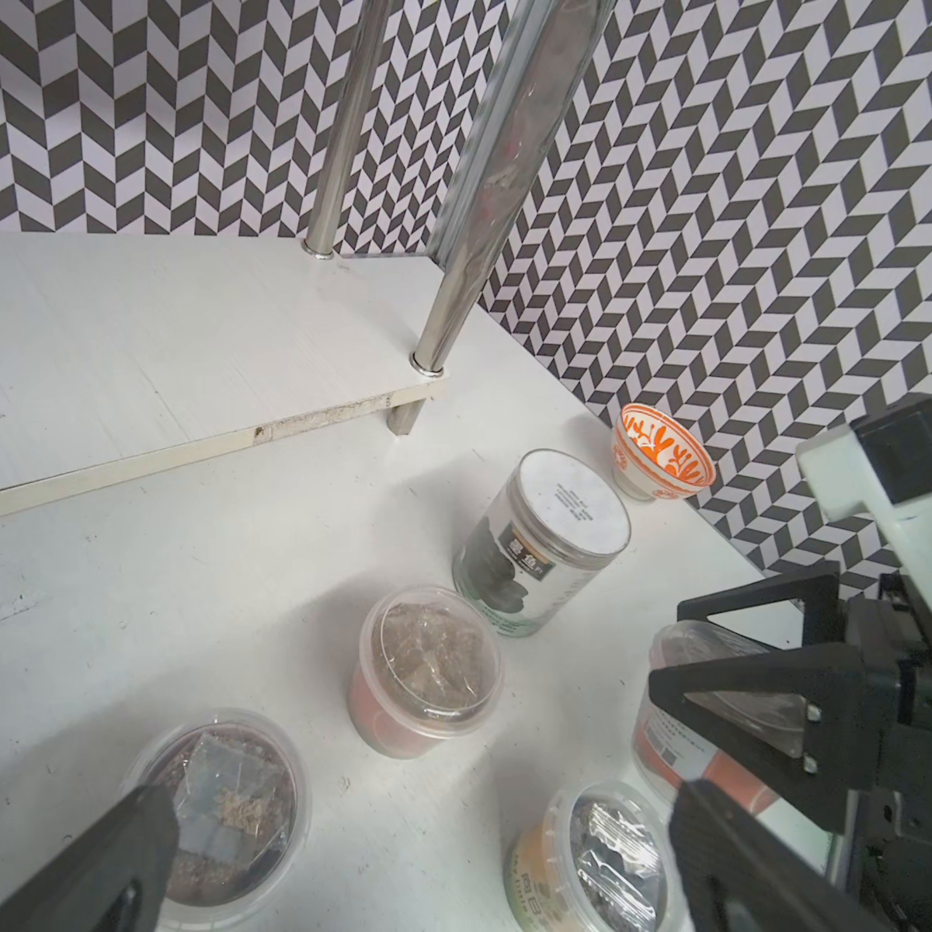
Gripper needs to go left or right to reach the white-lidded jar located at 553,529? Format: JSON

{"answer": "right"}

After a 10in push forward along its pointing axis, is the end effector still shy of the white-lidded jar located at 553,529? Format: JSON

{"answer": false}

